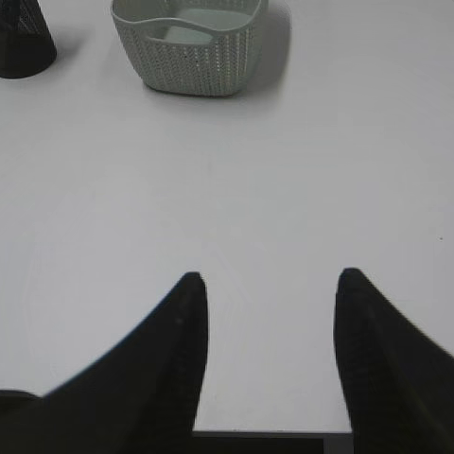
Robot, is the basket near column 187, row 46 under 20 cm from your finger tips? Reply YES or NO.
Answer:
NO
